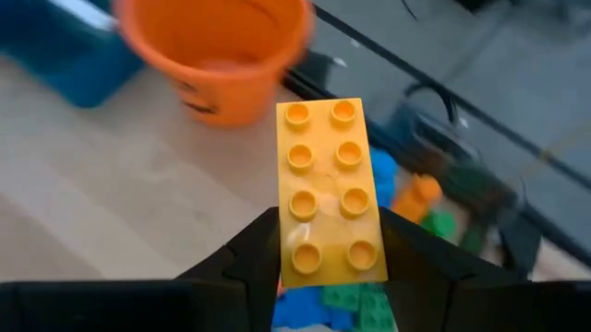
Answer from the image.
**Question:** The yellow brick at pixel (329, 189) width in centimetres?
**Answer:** 3.2 cm

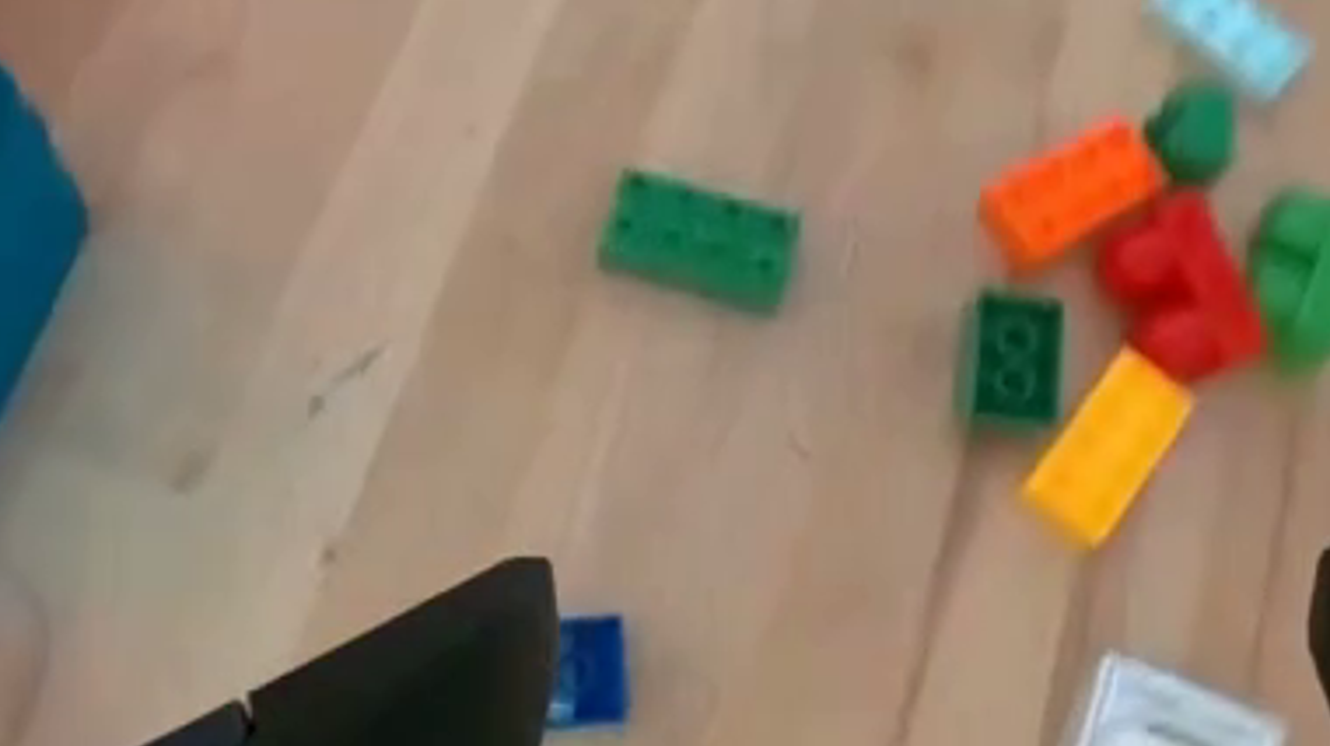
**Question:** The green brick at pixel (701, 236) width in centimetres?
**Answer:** 3.5 cm

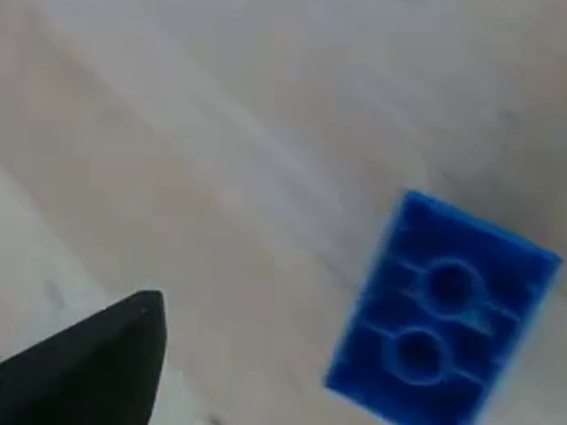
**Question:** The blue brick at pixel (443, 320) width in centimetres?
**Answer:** 3.2 cm

